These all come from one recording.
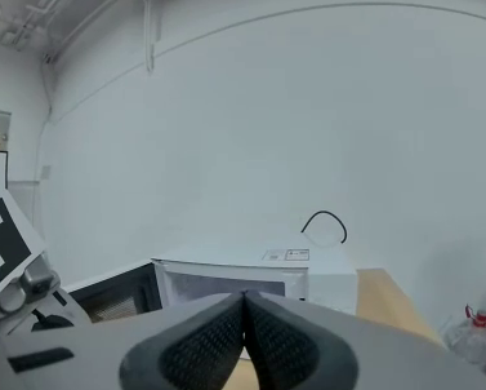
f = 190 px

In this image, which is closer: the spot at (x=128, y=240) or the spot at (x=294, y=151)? The spot at (x=294, y=151)
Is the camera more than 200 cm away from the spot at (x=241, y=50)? No
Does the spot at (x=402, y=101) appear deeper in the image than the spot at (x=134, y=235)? No
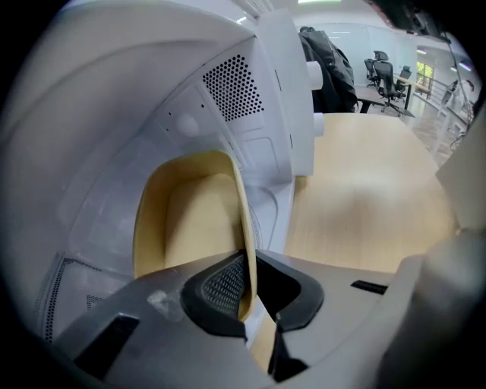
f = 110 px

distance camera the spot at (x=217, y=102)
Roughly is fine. 10 cm
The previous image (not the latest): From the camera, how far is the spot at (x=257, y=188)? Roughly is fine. 90 cm
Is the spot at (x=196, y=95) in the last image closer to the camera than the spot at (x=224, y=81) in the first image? Yes
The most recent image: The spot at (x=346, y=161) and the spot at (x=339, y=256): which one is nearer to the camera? The spot at (x=339, y=256)
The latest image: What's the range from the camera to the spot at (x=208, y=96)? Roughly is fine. 10 cm
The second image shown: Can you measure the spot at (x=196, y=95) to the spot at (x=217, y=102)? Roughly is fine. 3 cm
